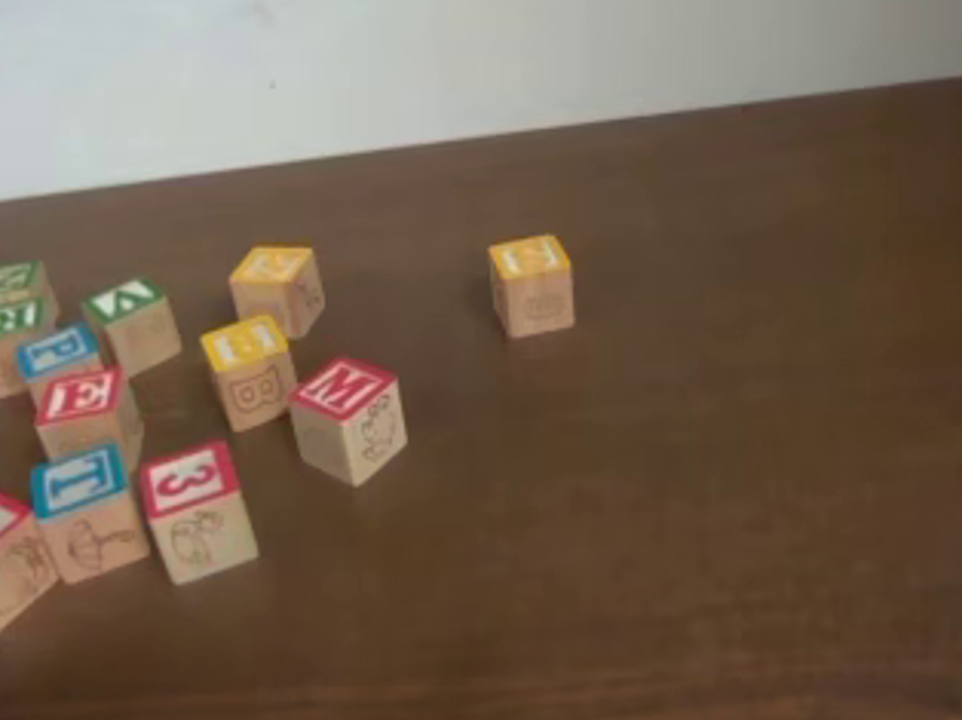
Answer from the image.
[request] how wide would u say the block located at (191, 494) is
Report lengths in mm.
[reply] 30 mm.
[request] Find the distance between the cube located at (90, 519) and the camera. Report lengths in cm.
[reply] 32.8 cm.
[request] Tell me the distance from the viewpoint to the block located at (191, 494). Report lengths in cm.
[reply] 32.7 cm.
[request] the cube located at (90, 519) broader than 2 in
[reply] No.
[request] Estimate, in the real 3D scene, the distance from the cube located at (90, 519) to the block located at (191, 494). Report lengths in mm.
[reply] 35 mm.
